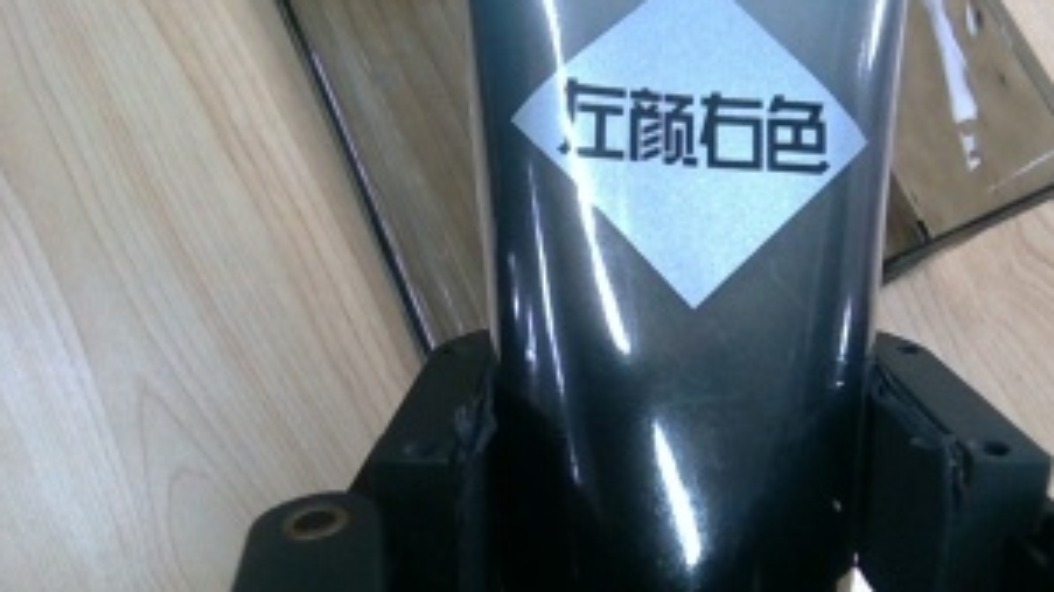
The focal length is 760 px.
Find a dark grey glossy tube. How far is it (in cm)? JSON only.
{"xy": [674, 274], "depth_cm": 7.4}
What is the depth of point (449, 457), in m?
0.071
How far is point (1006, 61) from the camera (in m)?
0.182
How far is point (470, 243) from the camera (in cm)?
24.5
